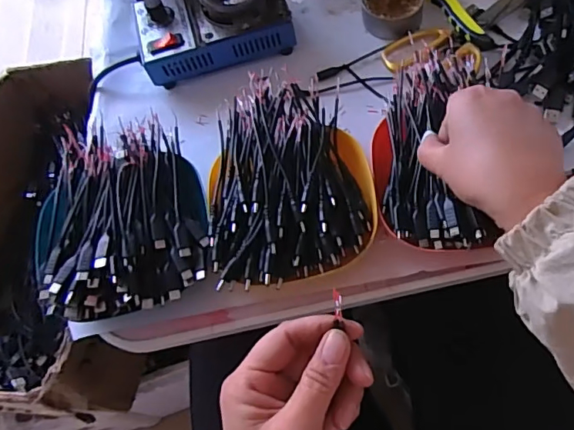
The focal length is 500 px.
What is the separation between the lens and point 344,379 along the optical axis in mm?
291

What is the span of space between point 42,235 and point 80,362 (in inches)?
7.00

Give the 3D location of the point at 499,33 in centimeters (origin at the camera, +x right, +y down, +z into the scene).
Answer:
(21.9, -18.6, 48.5)

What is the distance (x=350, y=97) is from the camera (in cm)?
48.8

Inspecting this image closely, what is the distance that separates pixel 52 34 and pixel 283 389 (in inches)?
55.01

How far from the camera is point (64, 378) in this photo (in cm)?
53.9

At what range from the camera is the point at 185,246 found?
0.400m

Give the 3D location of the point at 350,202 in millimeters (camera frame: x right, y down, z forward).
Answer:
(53, -10, 396)

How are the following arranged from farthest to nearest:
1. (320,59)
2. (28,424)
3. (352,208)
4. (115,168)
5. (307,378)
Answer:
(28,424)
(320,59)
(115,168)
(352,208)
(307,378)

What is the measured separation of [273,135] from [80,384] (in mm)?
344

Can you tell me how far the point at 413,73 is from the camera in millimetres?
420

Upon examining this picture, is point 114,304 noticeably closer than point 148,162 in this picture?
Yes

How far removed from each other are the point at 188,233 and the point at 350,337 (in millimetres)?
173

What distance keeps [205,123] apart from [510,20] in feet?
1.077

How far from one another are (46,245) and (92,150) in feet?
0.287

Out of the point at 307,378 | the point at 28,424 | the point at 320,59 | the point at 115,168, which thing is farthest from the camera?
the point at 28,424

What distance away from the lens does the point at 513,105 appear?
0.303 m

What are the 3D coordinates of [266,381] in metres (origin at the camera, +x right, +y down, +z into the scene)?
(-0.009, 0.094, 0.290)

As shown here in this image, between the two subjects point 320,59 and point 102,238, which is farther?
point 320,59

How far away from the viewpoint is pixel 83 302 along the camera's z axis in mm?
388

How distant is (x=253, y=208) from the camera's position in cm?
39.5

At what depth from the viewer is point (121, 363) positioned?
2.024 feet
